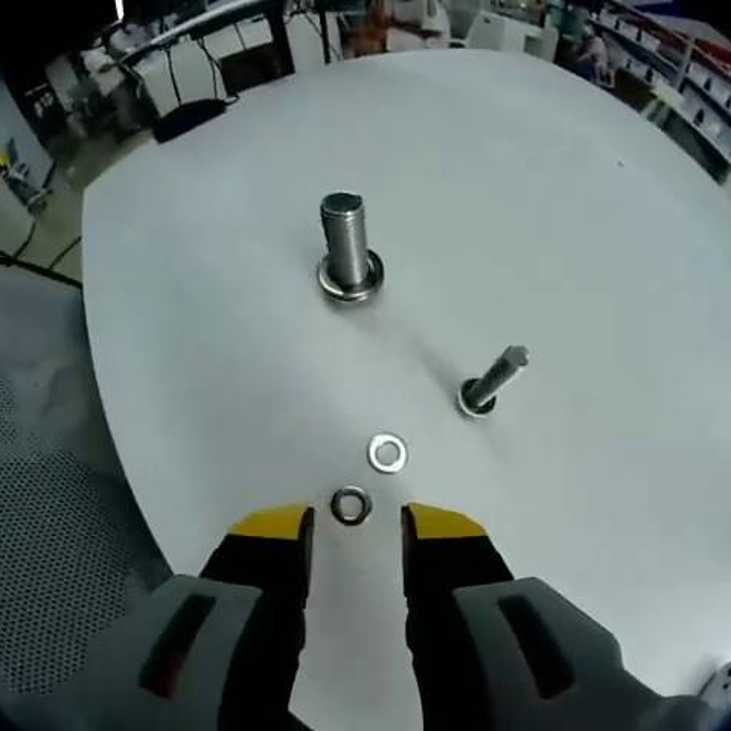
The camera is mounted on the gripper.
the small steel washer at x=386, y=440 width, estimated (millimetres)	19
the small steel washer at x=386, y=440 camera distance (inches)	6
